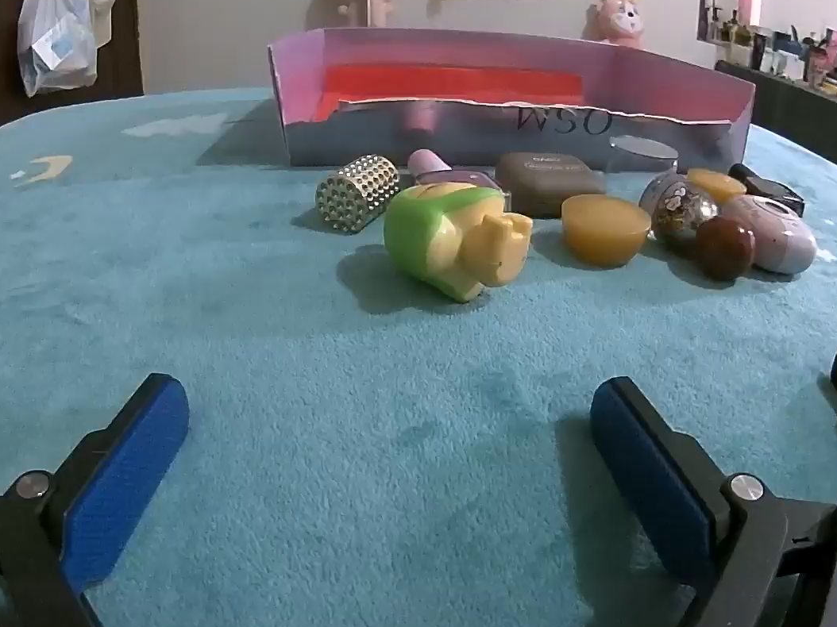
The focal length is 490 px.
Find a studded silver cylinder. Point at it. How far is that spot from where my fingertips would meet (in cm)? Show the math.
Where the fingertips would meet: at (385, 369), depth: about 13.1 cm
Studded silver cylinder: at (357, 194), depth: about 19.2 cm
Ahead = object depth - fingertip depth = 19.2 - 13.1 = 6.1 cm
Right of the fingertips: about -1.1 cm
Down from the fingertips: about -5.3 cm
Straight-line distance = sqrt(ahead^2 + right^2 + down^2) = sqrt(6.1^2 + (-1.1)^2 + (-5.3)^2) = 8.2 cm
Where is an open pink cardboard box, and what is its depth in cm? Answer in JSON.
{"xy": [669, 128], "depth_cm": 25.6}
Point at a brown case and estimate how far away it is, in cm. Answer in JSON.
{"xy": [546, 182], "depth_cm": 21.1}
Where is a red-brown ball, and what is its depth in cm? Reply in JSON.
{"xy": [727, 248], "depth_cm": 15.5}
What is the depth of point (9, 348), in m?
0.123
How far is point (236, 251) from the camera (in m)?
0.184
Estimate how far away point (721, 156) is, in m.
0.271
